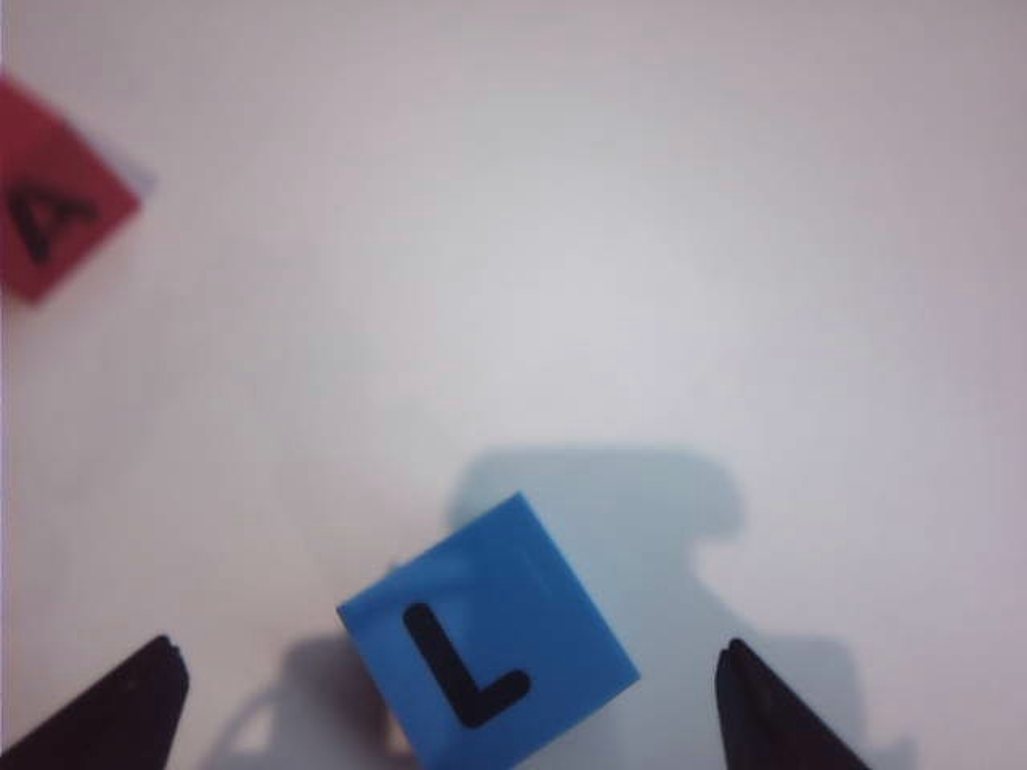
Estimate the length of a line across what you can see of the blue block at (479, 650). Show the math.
Physical size ≈ 4.9 cm
Endpoints: (391, 708), (580, 586)
Size in pixels = √((580 - 391)² + (708 - 586)²) = 225 px
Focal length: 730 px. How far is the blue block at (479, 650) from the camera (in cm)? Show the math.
Distance = focal length × physical size / size in pixels = 730 × 4.9 / 225 = 15.9 cm
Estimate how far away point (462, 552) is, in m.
0.172
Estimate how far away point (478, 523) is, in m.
0.175
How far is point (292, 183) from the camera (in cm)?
26.5
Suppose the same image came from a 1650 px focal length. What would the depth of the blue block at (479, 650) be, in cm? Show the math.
Distance = focal length × physical size / size in pixels = 1650 × 4.9 / 225 = 35.9 cm
